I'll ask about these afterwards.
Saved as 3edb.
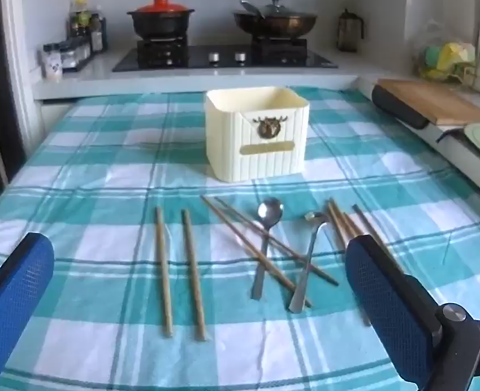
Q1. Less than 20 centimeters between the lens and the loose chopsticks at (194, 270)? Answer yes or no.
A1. no

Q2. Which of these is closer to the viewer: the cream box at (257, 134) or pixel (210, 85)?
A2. the cream box at (257, 134)

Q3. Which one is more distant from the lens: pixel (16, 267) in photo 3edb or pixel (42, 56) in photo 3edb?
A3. pixel (42, 56) in photo 3edb

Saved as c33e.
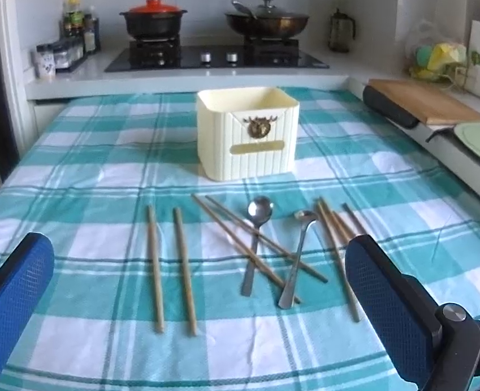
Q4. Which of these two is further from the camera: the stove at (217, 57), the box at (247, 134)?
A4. the stove

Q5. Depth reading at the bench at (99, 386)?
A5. 26.7 centimeters

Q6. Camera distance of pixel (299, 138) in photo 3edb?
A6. 57.4 centimeters

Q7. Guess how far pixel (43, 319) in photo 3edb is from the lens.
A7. 31.8 centimeters

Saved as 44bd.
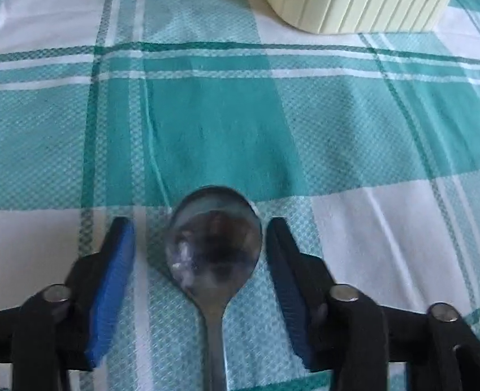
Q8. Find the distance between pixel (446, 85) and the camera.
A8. 21.0 centimeters

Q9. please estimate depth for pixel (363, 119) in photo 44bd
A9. 17.8 centimeters

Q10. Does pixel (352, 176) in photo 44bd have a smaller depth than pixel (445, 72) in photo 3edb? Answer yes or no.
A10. yes

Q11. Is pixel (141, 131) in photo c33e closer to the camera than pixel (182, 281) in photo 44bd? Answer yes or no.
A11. no

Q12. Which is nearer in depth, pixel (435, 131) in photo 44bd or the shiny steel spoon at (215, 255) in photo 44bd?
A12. the shiny steel spoon at (215, 255) in photo 44bd

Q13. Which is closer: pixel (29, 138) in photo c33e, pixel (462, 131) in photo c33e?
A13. pixel (462, 131) in photo c33e

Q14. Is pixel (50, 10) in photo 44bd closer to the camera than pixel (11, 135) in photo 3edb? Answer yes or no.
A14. yes

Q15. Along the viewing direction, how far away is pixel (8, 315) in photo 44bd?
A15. 7.0 centimeters

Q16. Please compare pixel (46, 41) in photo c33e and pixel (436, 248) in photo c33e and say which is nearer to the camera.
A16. pixel (436, 248) in photo c33e

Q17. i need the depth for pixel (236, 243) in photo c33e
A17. 46.0 centimeters

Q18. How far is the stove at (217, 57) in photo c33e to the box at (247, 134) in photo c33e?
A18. 72.9 centimeters

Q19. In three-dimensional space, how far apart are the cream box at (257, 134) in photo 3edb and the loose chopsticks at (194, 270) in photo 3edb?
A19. 24.5 centimeters

